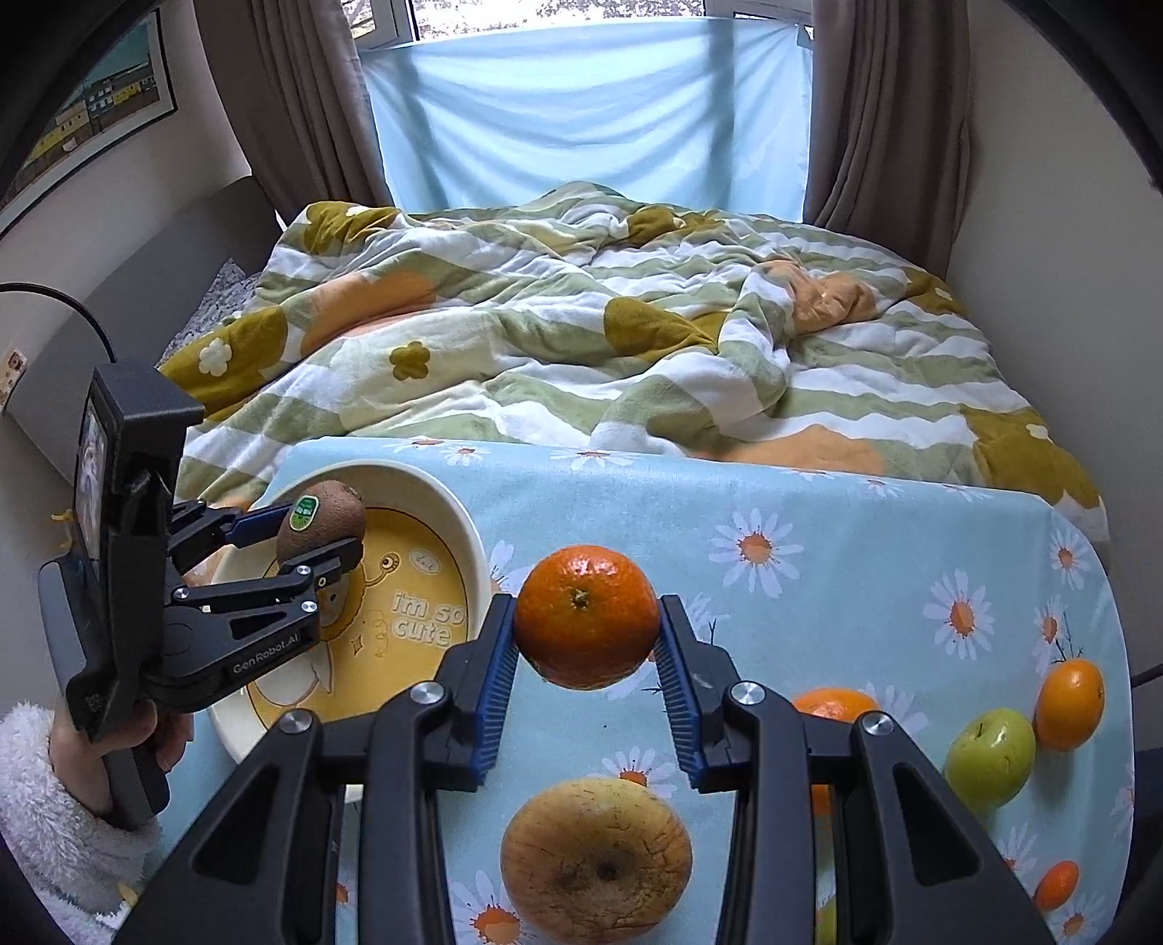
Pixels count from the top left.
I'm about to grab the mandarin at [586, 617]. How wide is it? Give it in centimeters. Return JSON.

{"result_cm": 3.5}

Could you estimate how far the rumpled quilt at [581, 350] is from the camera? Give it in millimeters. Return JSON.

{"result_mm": 616}

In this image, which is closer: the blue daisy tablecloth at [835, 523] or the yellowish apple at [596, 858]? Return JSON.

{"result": "yellowish apple"}

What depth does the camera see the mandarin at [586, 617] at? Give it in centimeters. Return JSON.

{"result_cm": 9.8}

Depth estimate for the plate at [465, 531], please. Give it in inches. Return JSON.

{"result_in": 8.5}

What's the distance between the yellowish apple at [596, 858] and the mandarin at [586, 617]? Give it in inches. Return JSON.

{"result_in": 3.7}

